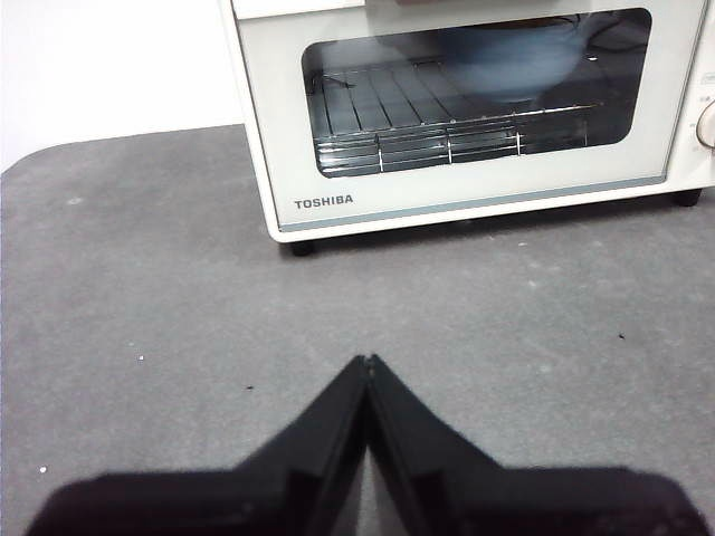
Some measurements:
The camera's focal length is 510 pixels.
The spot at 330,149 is 9 centimeters above the table.
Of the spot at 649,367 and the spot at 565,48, the spot at 649,367 is lower.
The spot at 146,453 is 0 centimeters above the table.
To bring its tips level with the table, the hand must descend 12 centimeters.
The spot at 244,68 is 15 centimeters above the table.
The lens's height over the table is 21 centimeters.
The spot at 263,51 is 15 centimeters above the table.
